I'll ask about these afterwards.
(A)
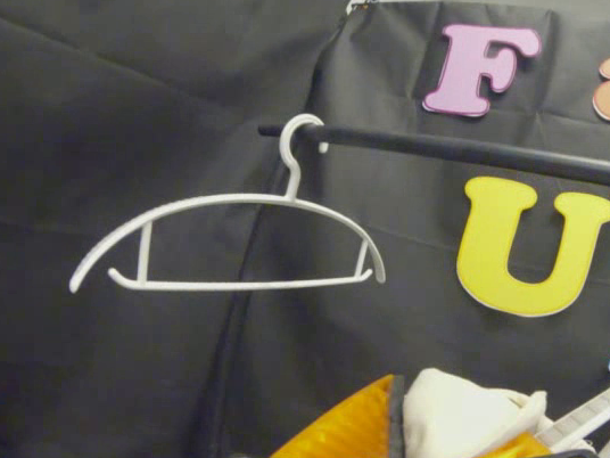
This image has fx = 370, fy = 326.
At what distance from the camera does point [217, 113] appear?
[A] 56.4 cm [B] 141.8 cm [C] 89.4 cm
[C]
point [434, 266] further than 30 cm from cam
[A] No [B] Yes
[B]
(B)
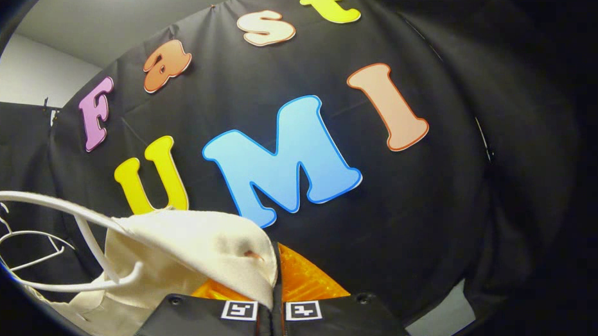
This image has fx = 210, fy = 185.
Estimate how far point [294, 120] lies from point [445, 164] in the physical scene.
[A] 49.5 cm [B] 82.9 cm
[A]
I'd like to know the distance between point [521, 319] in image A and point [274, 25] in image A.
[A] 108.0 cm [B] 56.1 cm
[A]
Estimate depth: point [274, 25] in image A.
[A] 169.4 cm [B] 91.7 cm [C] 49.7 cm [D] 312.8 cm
[B]
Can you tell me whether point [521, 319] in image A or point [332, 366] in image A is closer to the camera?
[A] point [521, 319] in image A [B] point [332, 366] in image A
[A]
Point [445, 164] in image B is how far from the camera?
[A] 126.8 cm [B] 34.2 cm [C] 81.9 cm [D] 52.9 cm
[D]
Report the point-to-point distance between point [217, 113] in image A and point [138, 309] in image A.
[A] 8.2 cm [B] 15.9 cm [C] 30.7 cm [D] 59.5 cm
[D]
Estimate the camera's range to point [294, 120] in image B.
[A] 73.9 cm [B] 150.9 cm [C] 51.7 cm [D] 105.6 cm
[C]
